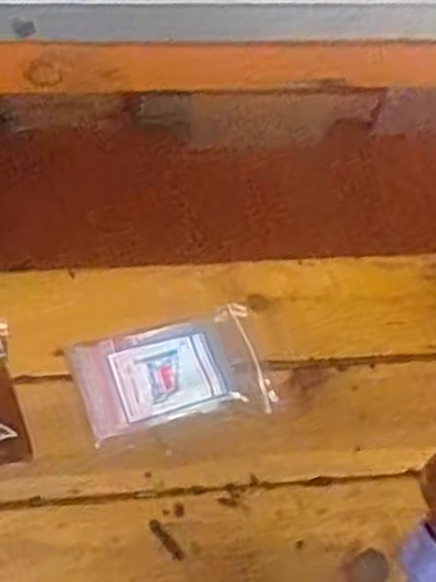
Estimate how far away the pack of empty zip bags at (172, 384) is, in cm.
66.6
